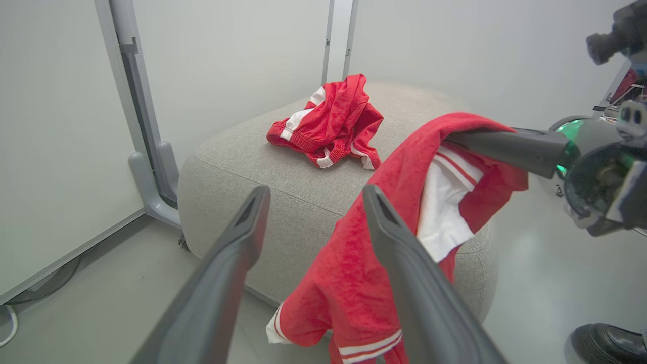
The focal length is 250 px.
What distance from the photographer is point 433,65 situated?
3.898 feet

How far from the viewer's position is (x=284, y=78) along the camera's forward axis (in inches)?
43.84

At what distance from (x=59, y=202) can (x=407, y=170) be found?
2.252ft

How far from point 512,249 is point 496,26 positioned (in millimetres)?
904

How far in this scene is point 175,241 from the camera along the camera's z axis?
679 millimetres

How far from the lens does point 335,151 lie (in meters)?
0.367

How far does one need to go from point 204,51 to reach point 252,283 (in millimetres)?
645

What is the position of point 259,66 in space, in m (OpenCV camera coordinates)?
(-0.244, -0.408, 0.932)

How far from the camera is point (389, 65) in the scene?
4.249 feet

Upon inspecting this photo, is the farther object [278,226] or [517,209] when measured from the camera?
[517,209]

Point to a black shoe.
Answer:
(603,344)

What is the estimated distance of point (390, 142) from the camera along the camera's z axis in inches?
18.55

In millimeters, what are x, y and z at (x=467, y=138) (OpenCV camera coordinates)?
(97, -23, 164)

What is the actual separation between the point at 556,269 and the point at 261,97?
1.182m

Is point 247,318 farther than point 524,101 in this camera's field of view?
No

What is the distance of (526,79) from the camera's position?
1025 mm

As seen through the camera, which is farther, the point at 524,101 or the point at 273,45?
the point at 524,101

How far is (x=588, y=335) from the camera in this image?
1.694ft
